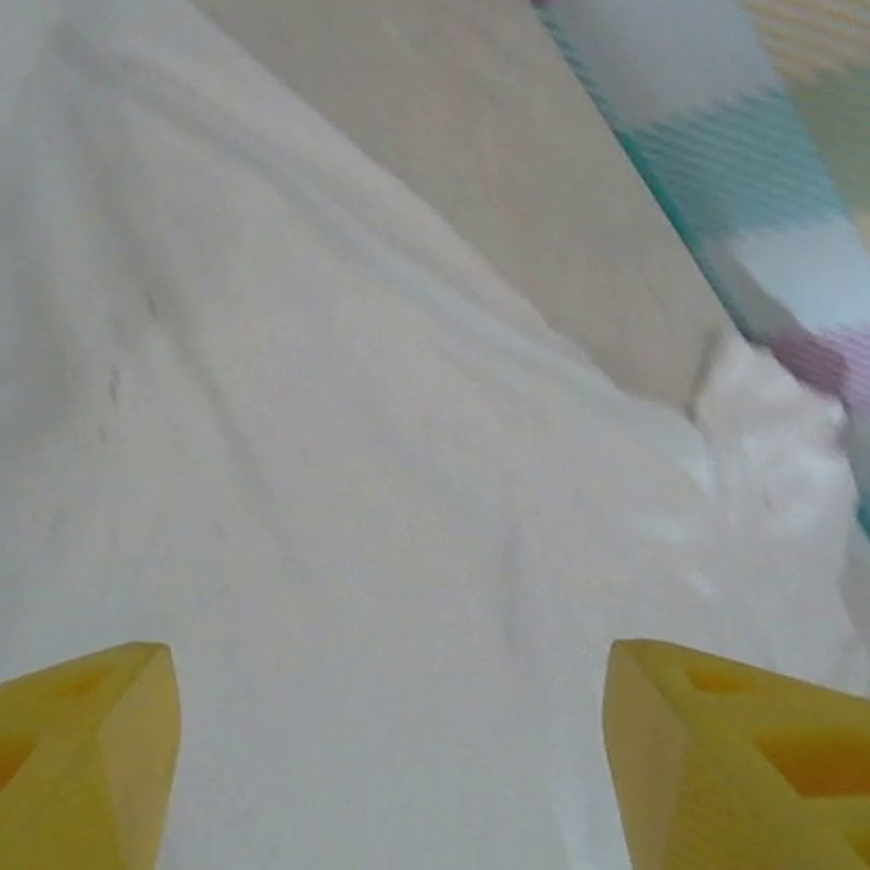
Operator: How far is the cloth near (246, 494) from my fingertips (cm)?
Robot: 21.7
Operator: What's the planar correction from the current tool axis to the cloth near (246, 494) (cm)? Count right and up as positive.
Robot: (-5.0, -10.2)
